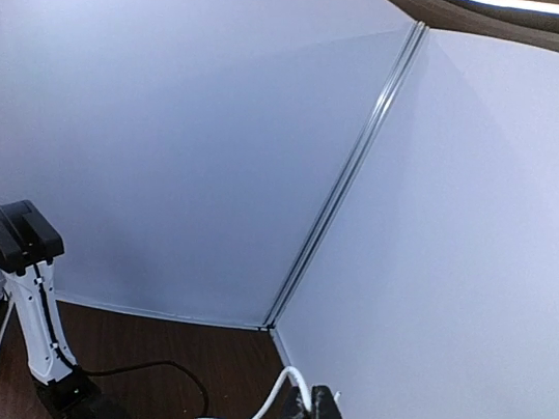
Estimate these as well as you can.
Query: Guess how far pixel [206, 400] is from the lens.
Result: About 68.8 cm.
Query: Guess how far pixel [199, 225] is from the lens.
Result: About 83.5 cm.
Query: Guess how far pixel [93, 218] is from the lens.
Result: About 73.8 cm.
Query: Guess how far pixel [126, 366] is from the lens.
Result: About 67.3 cm.
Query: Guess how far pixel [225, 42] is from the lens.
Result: About 65.0 cm.
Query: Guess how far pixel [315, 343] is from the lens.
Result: About 84.4 cm.
